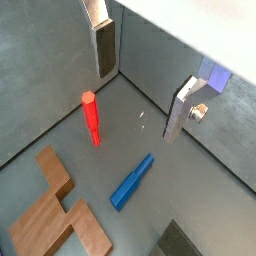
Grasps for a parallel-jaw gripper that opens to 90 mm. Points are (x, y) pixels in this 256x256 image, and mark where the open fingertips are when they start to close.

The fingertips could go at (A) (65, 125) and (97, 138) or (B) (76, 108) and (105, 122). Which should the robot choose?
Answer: B

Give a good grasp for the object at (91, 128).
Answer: [[78, 117], [103, 110]]

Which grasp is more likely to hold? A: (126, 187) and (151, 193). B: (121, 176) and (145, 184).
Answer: B

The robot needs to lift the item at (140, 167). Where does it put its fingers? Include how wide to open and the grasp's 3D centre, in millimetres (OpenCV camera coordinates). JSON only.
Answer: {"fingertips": [[125, 171], [142, 192]], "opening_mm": 43, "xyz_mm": [16, 72, 290]}

